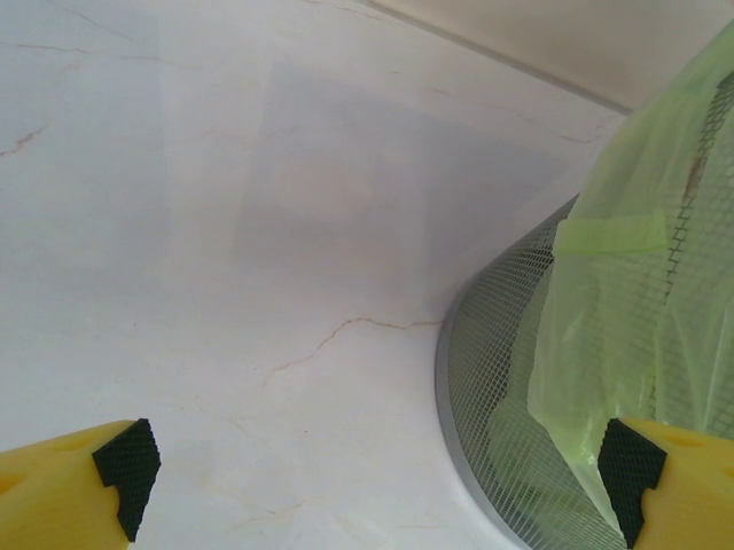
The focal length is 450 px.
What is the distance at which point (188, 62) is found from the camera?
307mm

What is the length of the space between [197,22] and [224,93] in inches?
2.54

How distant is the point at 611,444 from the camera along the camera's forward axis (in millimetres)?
90

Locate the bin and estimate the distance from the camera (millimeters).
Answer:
[539,377], 176 millimeters

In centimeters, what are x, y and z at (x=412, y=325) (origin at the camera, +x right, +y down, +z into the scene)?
(2.9, 3.4, 29.4)

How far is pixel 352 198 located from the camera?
0.31 metres

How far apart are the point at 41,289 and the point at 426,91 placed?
12.28 inches

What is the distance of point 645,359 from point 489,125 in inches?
11.89

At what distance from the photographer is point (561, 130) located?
0.43m

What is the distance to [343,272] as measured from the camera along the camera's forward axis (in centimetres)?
29.0

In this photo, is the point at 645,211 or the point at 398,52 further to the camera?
the point at 398,52

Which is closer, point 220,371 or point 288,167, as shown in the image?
point 220,371

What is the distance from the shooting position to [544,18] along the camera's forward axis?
427 millimetres

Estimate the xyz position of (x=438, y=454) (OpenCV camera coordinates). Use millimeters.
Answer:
(42, 107, 268)

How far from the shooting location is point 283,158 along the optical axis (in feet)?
1.00

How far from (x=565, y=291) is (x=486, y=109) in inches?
11.03

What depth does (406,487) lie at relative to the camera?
0.833 ft

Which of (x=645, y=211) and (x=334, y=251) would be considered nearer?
(x=645, y=211)
